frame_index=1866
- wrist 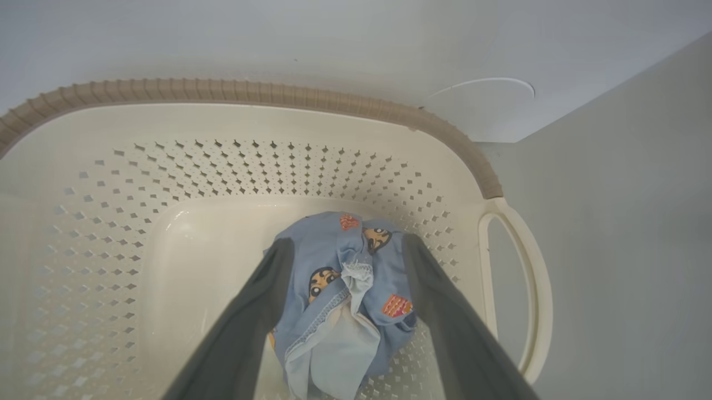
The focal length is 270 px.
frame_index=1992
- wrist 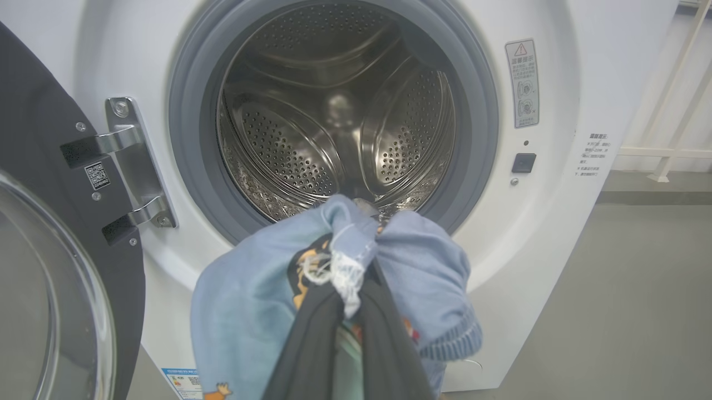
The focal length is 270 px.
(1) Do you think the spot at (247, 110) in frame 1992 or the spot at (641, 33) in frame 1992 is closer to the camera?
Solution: The spot at (641, 33) in frame 1992.
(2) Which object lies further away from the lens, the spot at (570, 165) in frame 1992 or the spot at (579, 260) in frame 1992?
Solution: The spot at (579, 260) in frame 1992.
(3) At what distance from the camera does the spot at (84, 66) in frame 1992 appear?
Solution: 21.5 cm.
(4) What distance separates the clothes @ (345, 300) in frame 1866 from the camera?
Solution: 20.2 cm.
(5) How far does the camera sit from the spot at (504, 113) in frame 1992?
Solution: 26.8 cm.
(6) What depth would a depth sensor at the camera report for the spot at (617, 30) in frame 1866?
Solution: 15.5 cm.
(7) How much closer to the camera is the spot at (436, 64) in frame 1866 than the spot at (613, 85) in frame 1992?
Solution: 6.1 cm.
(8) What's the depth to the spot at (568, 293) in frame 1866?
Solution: 31.9 cm.
